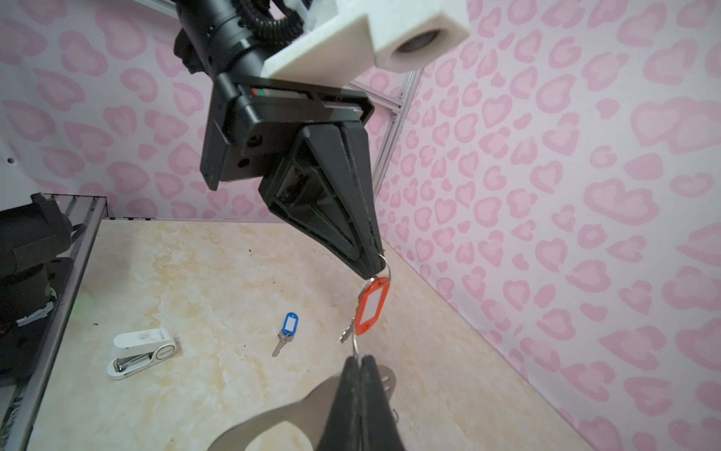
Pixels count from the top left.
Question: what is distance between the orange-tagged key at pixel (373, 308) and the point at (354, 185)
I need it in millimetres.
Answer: About 72 millimeters

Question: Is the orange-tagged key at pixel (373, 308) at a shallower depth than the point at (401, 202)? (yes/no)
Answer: Yes

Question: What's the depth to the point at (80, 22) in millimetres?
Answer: About 439 millimeters

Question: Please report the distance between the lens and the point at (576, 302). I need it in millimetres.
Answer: About 498 millimeters

